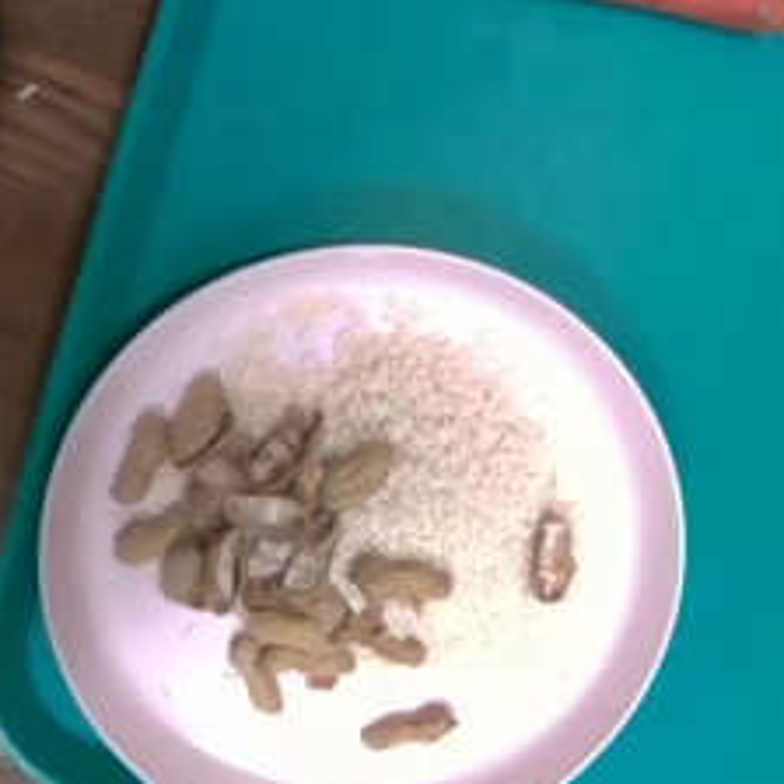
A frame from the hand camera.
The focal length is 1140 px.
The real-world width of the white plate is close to 19 centimeters.
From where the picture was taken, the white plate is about 36 centimeters away.
